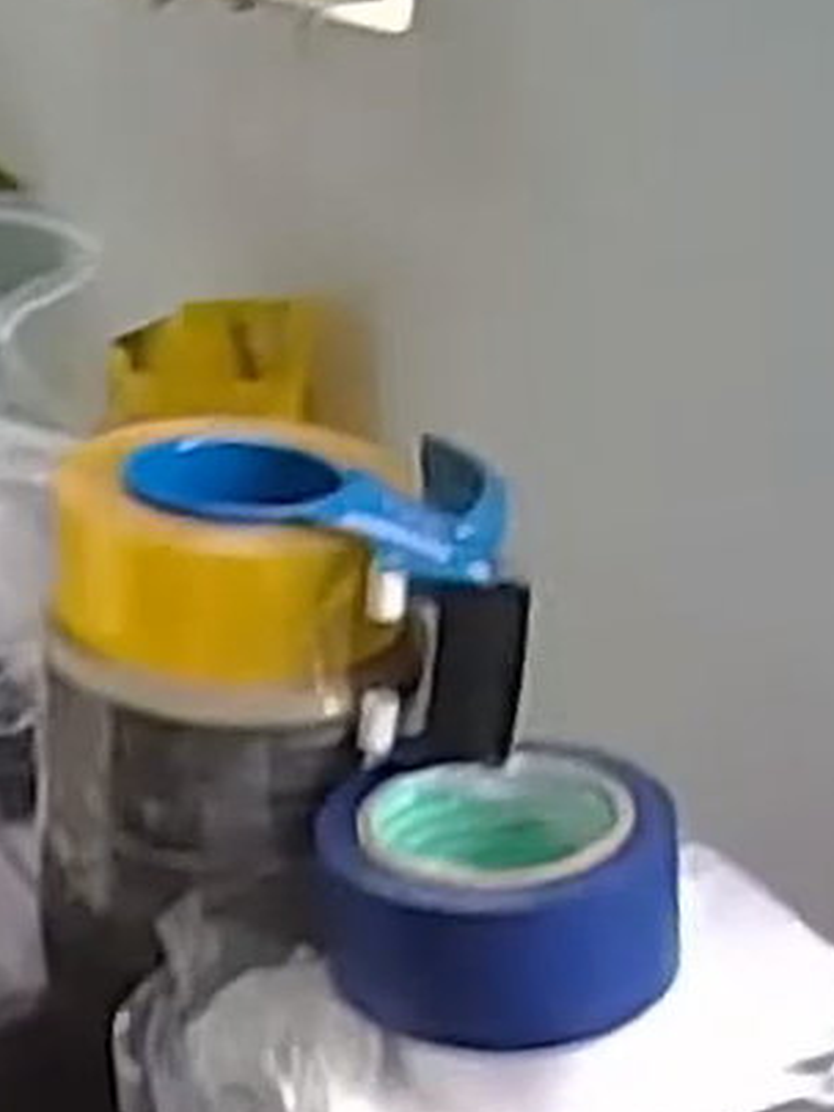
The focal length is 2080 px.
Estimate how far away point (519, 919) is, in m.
0.615
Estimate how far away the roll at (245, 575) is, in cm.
70.0
